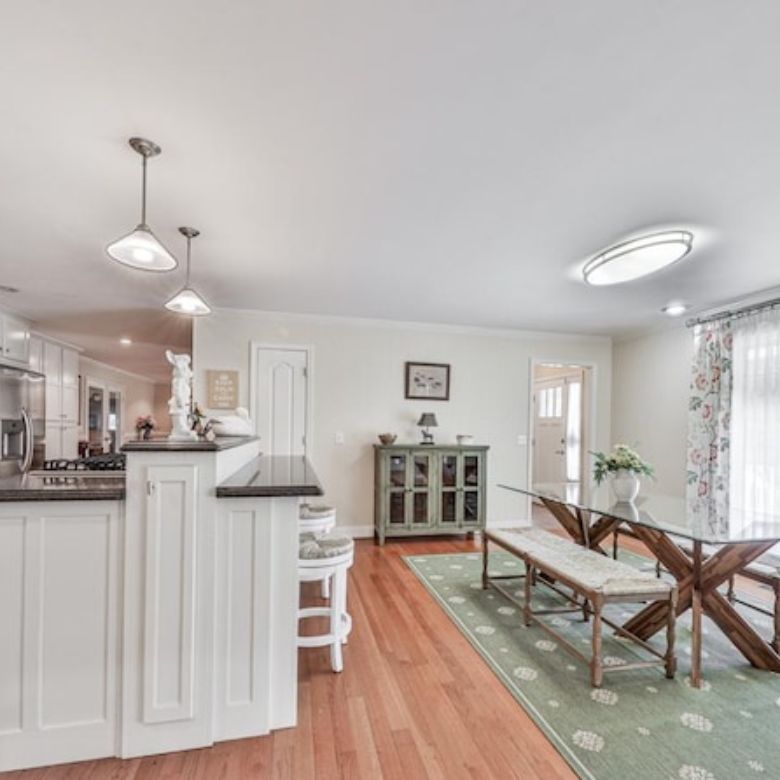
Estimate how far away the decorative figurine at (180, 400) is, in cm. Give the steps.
Edge pixels: (178, 353), (182, 440)
Actual size ≈ 34.9 cm
Size in pixels = √((182 − 178)² + (440 − 353)²) = 87 px
Focal length ≈ 440 px
Depth = focal length × actual size ÷ size in pixels = 440 × 34.9 ÷ 87 = 176.5 cm
